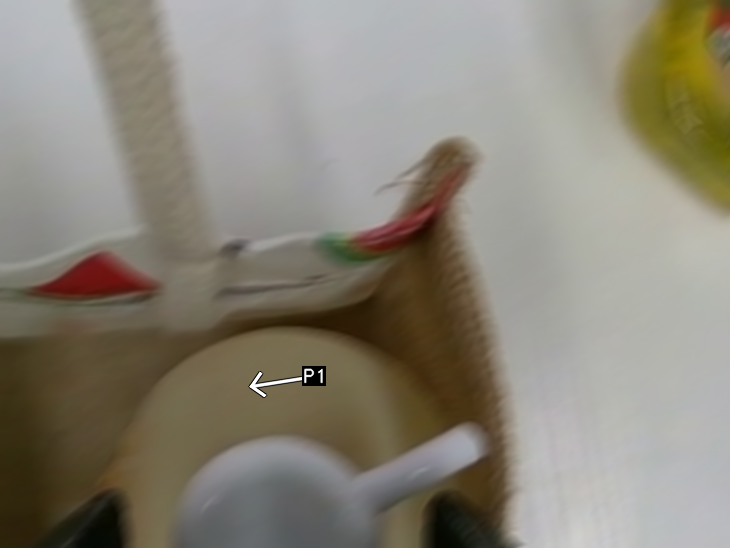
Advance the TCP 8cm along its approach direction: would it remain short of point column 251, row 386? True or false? False.
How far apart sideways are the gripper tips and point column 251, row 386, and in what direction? 0.5cm to the left.
